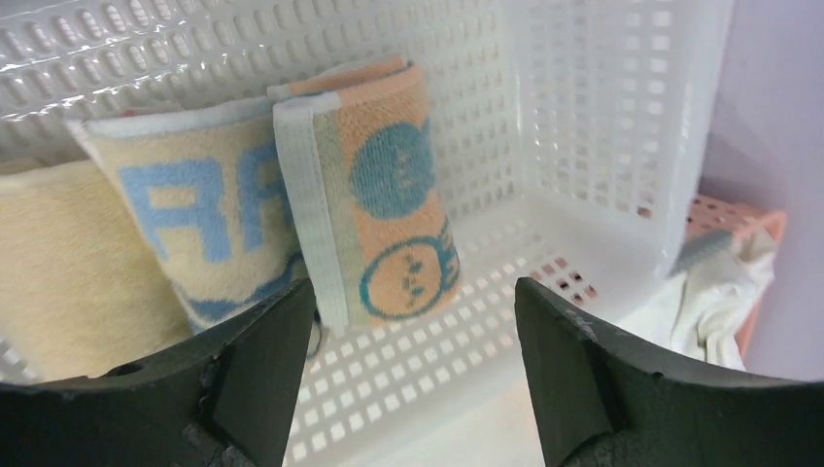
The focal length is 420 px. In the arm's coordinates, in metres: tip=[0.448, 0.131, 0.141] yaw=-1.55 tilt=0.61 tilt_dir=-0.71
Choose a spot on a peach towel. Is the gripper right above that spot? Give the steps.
Peach towel: pixel (389, 214)
Where the gripper would land: (368, 235)
Error right in the image ≈ 0.010 m
Error up in the image ≈ 0.009 m
Image right, in the arm's axes = (cos(yaw), sin(yaw)) = (cos(-1.55), sin(-1.55)) = (0.021, -1.000)
Image up, in the arm's axes = (-sin(yaw), cos(yaw)) = (1.000, 0.021)
Move = error right · image right + error up · image up = 0.010 · (0.021, -1.000) + 0.009 · (1.000, 0.021) = (0.009, -0.010) m
Target = tip + move = (0.448, 0.131) + (0.009, -0.010) = (0.457, 0.121) m
Distance to move = √(0.009² + (-0.010)²) = 0.013 m
Lined up (within 0.02 m)? 0.013 < 0.02, so yes
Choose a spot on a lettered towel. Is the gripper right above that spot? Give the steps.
Lettered towel: pixel (194, 224)
Where the gripper would land: (368, 235)
Error right in the image ≈ -0.068 m
Error up in the image ≈ 0.016 m
Image right, in the arm's axes = (cos(yaw), sin(yaw)) = (cos(-1.55), sin(-1.55)) = (0.021, -1.000)
Image up, in the arm's axes = (-sin(yaw), cos(yaw)) = (1.000, 0.021)
Move = error right · image right + error up · image up = -0.068 · (0.021, -1.000) + 0.016 · (1.000, 0.021) = (0.015, 0.068) m
Target = tip + move = (0.448, 0.131) + (0.015, 0.068) = (0.463, 0.199) m
Distance to move = √(0.015² + 0.068²) = 0.070 m
Lined up (within 0.02 m)? 0.070 ≥ 0.02, so no
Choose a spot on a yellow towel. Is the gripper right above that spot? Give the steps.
Yellow towel: pixel (57, 263)
Where the gripper would land: (368, 235)
Error right in the image ≈ -0.115 m
Error up in the image ≈ 0.007 m, ignoring height (the point only appears below the landing spot because of the viewpoint)
Image right, in the arm's axes = (cos(yaw), sin(yaw)) = (cos(-1.55), sin(-1.55)) = (0.021, -1.000)
Image up, in the arm's axes = (-sin(yaw), cos(yaw)) = (1.000, 0.021)
Move = error right · image right + error up · image up = -0.115 · (0.021, -1.000) + 0.007 · (1.000, 0.021) = (0.005, 0.115) m
Target = tip + move = (0.448, 0.131) + (0.005, 0.115) = (0.453, 0.246) m
Distance to move = √(0.005² + 0.115²) = 0.115 m
Lined up (within 0.02 m)? 0.115 ≥ 0.02, so no
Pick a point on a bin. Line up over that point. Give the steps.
Bin: pixel (583, 146)
Where the gripper would land: (368, 235)
Error right in the image ≈ 0.151 m
Error up in the image ≈ 0.019 m
Image right, in the arm's axes = (cos(yaw), sin(yaw)) = (cos(-1.55), sin(-1.55)) = (0.021, -1.000)
Image up, in the arm's axes = (-sin(yaw), cos(yaw)) = (1.000, 0.021)
Move = error right · image right + error up · image up = 0.151 · (0.021, -1.000) + 0.019 · (1.000, 0.021) = (0.022, -0.151) m
Target = tip + move = (0.448, 0.131) + (0.022, -0.151) = (0.470, -0.020) m
Distance to move = √(0.022² + (-0.151)²) = 0.153 m
Already lined up (within 0.02 m)? 0.153 ≥ 0.02, so no
